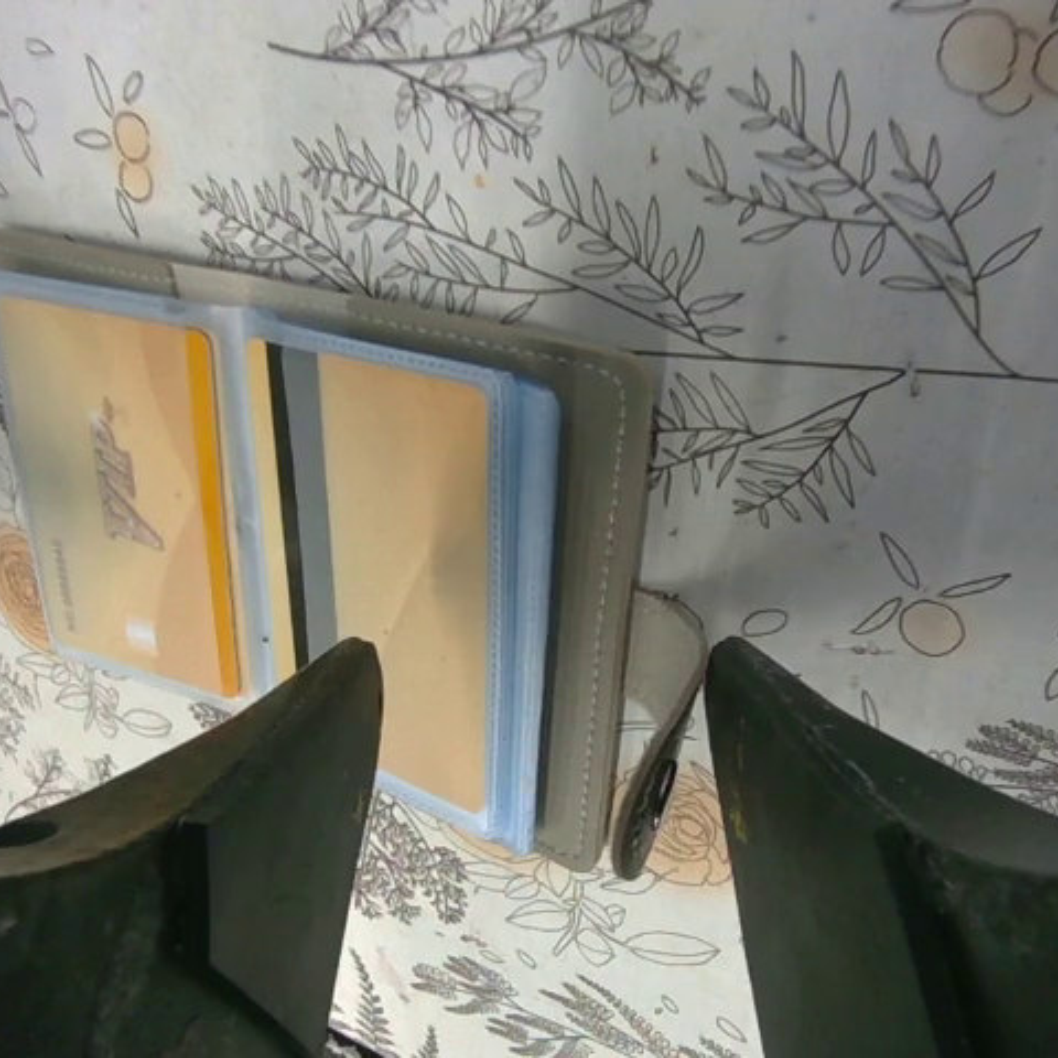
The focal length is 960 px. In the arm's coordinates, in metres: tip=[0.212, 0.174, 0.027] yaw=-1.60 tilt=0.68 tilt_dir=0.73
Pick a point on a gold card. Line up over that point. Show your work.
Gold card: pixel (113, 391)
Where the gripper would land: (592, 611)
Offset right in the picture: about -0.106 m
Offset up in the picture: about 0.028 m
Picture right, in the arm's axes = (cos(yaw), sin(yaw)) = (cos(-1.60), sin(-1.60)) = (-0.029, -1.000)
Picture up, in the arm's axes = (-sin(yaw), cos(yaw)) = (1.000, -0.029)
Move = offset right * picture right + offset up * picture up = -0.106 * (-0.029, -1.000) + 0.028 * (1.000, -0.029) = (0.031, 0.105) m
New position = tip + move = (0.212, 0.174) + (0.031, 0.105) = (0.243, 0.279) m
Distance to move = sqrt(0.031^2 + 0.105^2) = 0.109 m
Lined up before the move (within 0.02 m)? 0.109 >= 0.02, so no
